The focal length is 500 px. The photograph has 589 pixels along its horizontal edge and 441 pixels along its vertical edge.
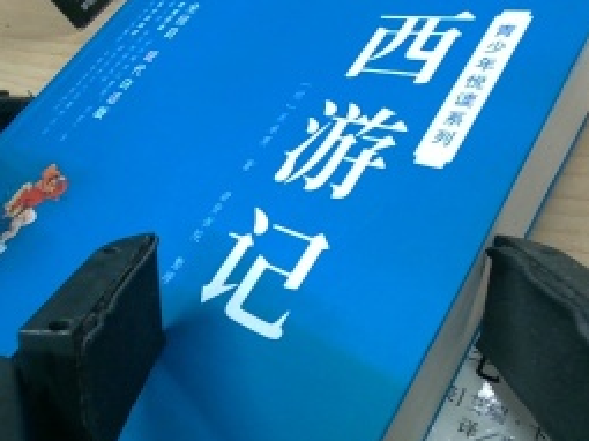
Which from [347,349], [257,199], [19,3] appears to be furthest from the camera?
[19,3]

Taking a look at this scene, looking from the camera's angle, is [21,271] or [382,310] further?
[21,271]

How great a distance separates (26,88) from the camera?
0.982ft

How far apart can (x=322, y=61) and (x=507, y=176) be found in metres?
0.055

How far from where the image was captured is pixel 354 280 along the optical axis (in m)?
0.082

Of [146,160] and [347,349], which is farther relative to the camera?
[146,160]

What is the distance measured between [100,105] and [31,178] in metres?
0.032

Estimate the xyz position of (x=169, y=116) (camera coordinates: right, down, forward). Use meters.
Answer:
(-0.034, -0.029, 0.138)

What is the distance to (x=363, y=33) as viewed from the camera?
118 millimetres

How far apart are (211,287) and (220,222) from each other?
0.57 inches

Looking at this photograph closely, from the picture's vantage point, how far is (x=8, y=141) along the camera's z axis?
17.2cm

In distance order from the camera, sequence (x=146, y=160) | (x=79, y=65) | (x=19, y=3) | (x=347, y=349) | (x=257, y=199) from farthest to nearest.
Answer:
(x=19, y=3) → (x=79, y=65) → (x=146, y=160) → (x=257, y=199) → (x=347, y=349)

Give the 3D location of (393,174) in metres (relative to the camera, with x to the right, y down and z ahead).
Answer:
(0.018, -0.008, 0.091)

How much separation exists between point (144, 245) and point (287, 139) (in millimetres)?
39

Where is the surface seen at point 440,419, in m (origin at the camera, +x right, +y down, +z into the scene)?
(0.029, 0.040, 0.101)

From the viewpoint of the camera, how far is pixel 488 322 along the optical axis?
8.6 cm

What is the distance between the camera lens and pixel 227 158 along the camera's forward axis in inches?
4.41

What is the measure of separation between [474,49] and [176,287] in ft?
0.243

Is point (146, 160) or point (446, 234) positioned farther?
point (146, 160)

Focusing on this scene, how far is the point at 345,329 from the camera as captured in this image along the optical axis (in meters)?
0.078

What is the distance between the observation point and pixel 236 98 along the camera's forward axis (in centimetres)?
12.8

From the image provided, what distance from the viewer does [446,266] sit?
0.255ft

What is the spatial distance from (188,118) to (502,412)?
100mm
